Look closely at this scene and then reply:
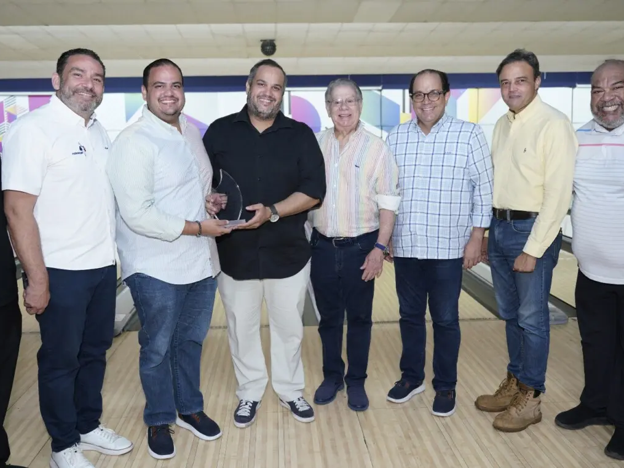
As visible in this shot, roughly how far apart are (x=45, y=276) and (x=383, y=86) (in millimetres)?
7904

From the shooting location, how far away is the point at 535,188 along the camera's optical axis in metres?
2.20

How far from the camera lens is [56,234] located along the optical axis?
5.94ft

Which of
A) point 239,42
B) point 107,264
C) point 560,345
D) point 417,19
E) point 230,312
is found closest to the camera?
point 107,264

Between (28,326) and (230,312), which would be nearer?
(230,312)

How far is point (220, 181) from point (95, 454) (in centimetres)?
118

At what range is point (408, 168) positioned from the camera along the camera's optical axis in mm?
2386

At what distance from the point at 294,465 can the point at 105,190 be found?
122cm

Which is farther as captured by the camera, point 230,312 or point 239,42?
point 239,42

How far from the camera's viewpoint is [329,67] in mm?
8393

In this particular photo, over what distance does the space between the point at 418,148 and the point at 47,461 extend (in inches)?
76.5

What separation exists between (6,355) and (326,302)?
1308mm

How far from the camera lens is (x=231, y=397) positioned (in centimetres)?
262

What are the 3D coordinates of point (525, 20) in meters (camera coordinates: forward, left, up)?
(5.48, -2.08, 2.08)

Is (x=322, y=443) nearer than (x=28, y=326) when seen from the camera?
Yes

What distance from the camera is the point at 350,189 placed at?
2363 mm

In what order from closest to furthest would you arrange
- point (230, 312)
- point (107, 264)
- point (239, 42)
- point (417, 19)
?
1. point (107, 264)
2. point (230, 312)
3. point (417, 19)
4. point (239, 42)

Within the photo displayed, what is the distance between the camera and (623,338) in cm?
220

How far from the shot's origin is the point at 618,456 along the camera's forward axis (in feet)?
6.86

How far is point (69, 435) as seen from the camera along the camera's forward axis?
198 cm

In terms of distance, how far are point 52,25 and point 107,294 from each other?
431cm

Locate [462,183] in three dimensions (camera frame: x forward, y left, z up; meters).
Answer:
(2.33, -0.63, 0.21)

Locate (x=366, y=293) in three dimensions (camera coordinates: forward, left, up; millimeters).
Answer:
(2471, -243, -266)
